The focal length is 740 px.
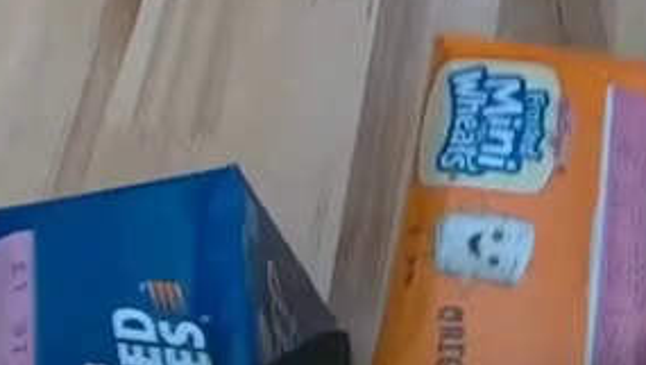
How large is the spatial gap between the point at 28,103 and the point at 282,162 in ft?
0.309

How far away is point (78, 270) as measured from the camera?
0.364 ft

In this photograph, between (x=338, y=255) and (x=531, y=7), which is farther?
(x=531, y=7)

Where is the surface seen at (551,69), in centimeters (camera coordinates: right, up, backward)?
(3.6, 1.8, -11.1)

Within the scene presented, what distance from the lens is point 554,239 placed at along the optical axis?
0.326 ft

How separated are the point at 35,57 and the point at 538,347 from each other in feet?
0.803

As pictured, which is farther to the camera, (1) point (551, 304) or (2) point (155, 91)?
(2) point (155, 91)

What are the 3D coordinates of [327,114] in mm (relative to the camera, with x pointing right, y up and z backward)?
(3, 23, -262)

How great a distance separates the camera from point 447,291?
9.9 centimetres

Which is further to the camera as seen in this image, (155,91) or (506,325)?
(155,91)

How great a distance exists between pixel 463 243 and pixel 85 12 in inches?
9.16

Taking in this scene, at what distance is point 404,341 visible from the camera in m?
0.099

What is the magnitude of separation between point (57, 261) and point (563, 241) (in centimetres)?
7.2

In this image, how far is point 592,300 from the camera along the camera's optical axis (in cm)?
9.5

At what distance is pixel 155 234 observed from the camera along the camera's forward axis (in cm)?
11.2

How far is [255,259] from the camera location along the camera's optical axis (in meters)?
0.114

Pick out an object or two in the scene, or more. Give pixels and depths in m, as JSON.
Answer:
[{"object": "orange box", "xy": [513, 282], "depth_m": 0.098}]

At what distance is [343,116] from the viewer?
26.1 cm
